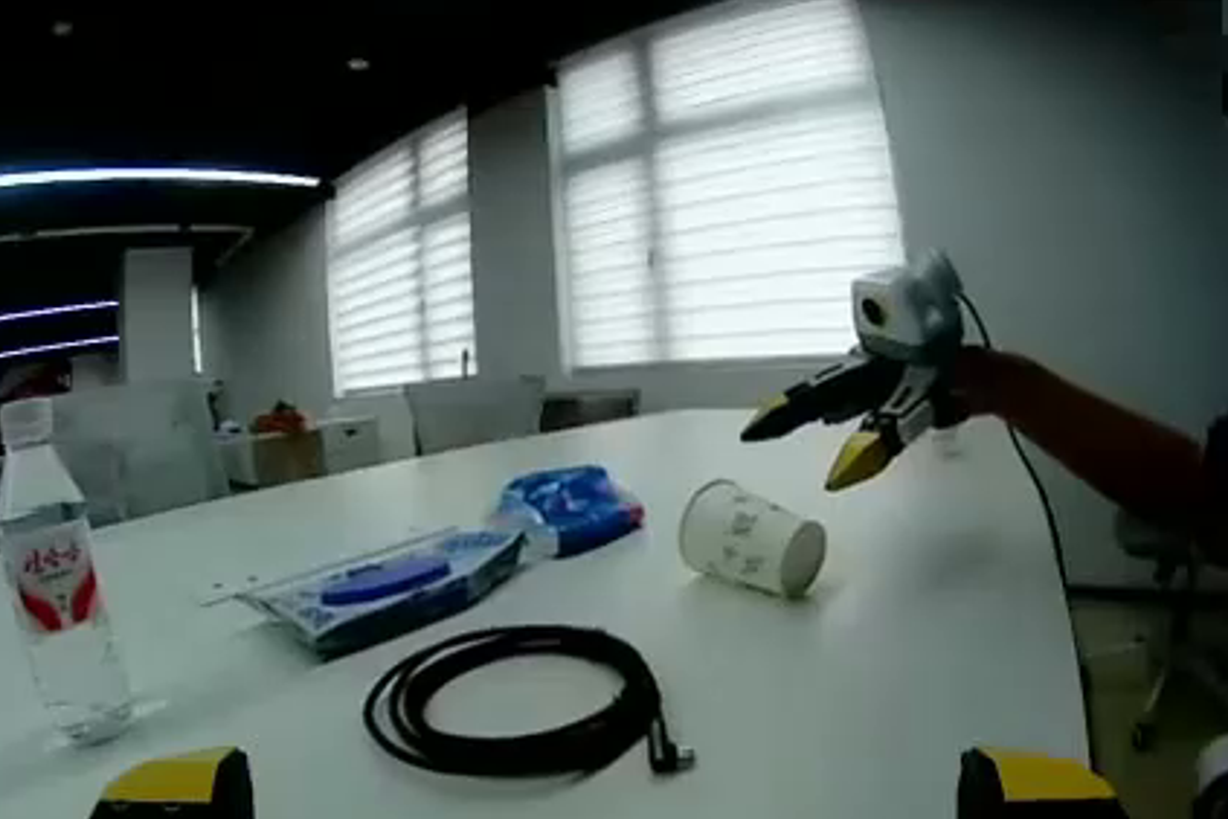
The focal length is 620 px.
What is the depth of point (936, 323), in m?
0.395
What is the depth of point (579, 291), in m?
3.020
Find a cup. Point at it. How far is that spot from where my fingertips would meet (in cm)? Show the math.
Where the fingertips would meet: pixel (610, 711), depth ≈ 12.4 cm
Cup: pixel (750, 541), depth ≈ 38.8 cm
Forward = object depth − fingertip depth = 38.8 − 12.4 = 26.4 cm
Right of the fingertips ≈ 8.5 cm
Down from the fingertips ≈ -0.7 cm
Straight-line distance = √(forward² + right² + down²) = √(26.4² + 8.5² + (-0.7)²) = 27.7 cm
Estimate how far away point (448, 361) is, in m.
3.655
